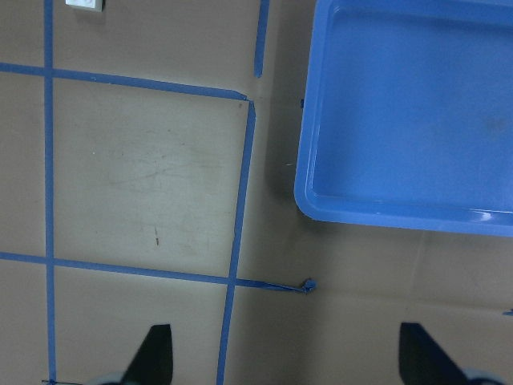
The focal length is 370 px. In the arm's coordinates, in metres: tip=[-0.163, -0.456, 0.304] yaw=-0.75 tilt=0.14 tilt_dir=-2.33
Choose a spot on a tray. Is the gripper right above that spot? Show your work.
Tray: pixel (409, 111)
Going straight down, the gripper lands at: (268, 179)
Error right in the image ≈ 0.167 m
Error up in the image ≈ 0.080 m
Image right, in the arm's axes = (cos(yaw), sin(yaw)) = (cos(-0.75), sin(-0.75)) = (0.732, -0.682)
Image up, in the arm's axes = (-sin(yaw), cos(yaw)) = (0.682, 0.732)
Move = error right × image right + error up × image up = 0.167 × (0.732, -0.682) + 0.080 × (0.682, 0.732) = (0.177, -0.055) m
New position = tip + move = (-0.163, -0.456) + (0.177, -0.055) = (0.014, -0.511) m
Distance to move = √(0.177² + (-0.055)²) = 0.185 m
Lined up (within 0.02 m)? 0.185 ≥ 0.02, so no
